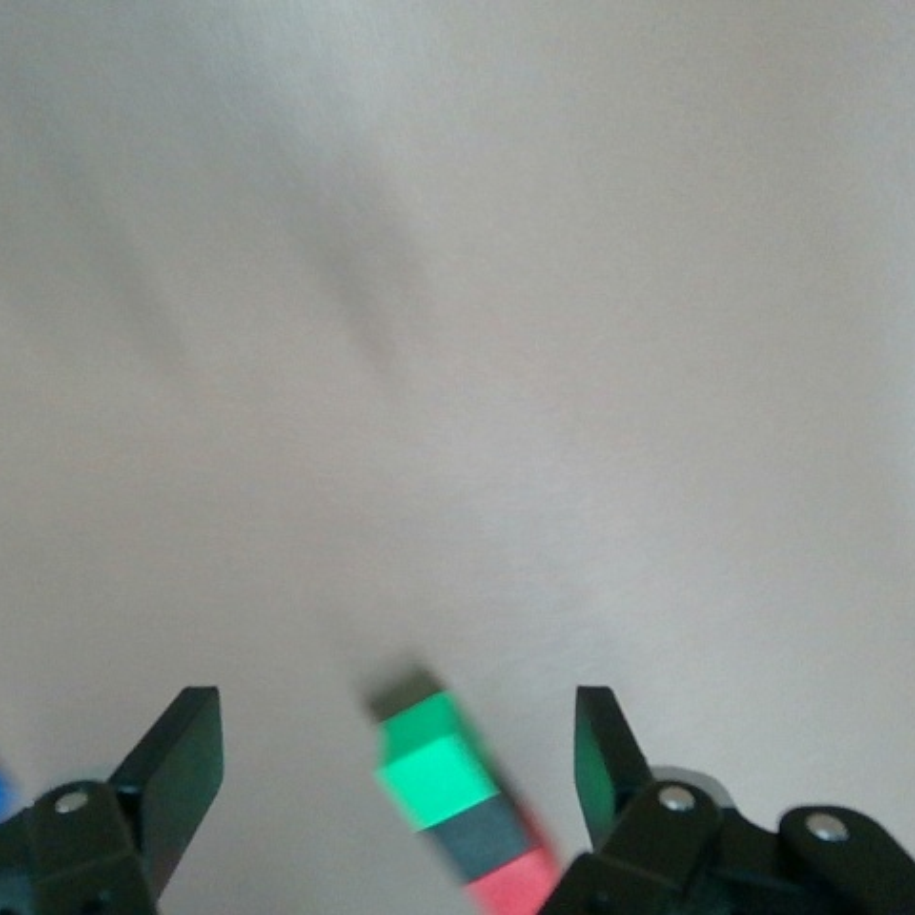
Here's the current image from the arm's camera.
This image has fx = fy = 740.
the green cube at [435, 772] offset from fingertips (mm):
right 6, down 78, forward 136
